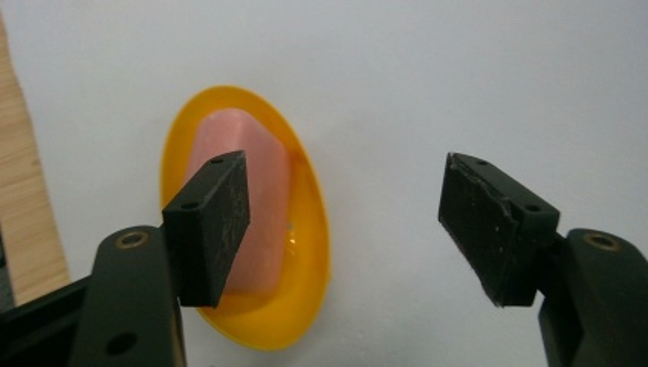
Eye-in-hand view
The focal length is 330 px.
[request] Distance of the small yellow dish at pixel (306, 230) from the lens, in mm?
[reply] approximately 174 mm
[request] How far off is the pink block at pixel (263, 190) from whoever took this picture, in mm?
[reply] approximately 155 mm
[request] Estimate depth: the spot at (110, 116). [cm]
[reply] approximately 22.3 cm
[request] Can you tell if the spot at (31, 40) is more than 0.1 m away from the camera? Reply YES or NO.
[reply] YES
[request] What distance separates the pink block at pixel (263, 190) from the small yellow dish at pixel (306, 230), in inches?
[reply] approximately 1.3 in
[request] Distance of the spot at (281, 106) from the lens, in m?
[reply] approximately 0.232 m
